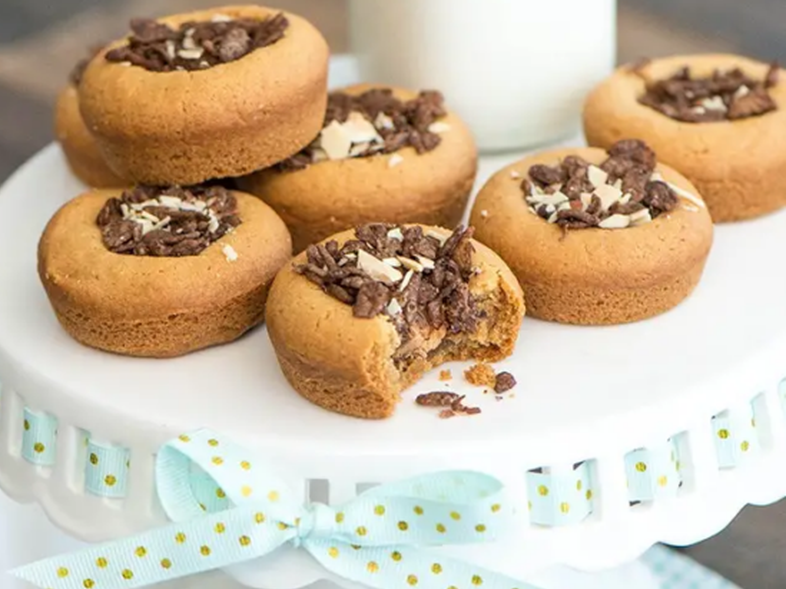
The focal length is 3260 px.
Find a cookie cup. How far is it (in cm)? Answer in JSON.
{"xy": [374, 345], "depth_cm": 74.0}
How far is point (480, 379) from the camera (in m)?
0.762
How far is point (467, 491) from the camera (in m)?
0.734
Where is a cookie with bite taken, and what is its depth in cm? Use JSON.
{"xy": [390, 313], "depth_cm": 75.0}
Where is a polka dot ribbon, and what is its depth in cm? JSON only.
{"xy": [332, 536], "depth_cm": 74.8}
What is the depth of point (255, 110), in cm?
78.6
